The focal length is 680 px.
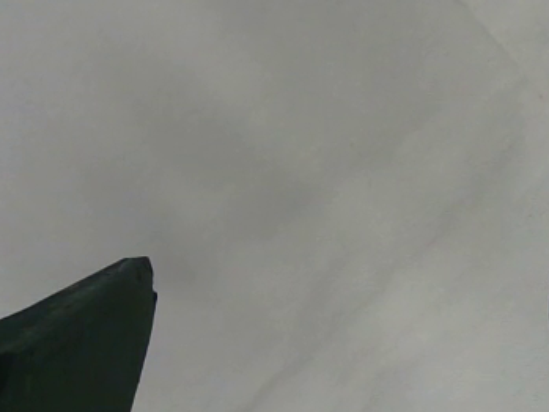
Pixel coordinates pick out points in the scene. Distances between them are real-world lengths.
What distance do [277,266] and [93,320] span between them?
16.0cm

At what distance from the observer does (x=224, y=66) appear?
266 millimetres

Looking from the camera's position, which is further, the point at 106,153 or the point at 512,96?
the point at 106,153

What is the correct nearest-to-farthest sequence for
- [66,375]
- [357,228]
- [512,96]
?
[66,375]
[512,96]
[357,228]

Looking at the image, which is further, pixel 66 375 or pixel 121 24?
pixel 121 24

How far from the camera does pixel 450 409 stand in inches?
10.89

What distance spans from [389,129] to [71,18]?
0.130 metres

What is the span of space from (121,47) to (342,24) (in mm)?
86

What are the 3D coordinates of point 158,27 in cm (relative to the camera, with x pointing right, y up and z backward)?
(-4.4, 6.9, -26.8)

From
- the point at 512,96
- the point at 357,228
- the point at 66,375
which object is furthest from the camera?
the point at 357,228

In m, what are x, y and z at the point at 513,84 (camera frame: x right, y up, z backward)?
(0.090, 0.046, -0.246)

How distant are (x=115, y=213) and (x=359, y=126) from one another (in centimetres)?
10.5

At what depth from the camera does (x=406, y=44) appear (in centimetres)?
25.1

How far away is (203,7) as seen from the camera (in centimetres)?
26.3

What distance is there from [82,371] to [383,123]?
0.170m

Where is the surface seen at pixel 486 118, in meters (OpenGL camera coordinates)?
(0.081, 0.033, -0.250)

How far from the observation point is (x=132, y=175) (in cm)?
28.2

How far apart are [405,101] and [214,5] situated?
8.1 centimetres

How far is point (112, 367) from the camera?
0.131 metres

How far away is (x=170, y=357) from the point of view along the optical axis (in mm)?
295

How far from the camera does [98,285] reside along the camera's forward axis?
5.11 inches

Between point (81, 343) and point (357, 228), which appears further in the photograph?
point (357, 228)

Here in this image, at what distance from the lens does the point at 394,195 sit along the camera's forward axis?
0.263m
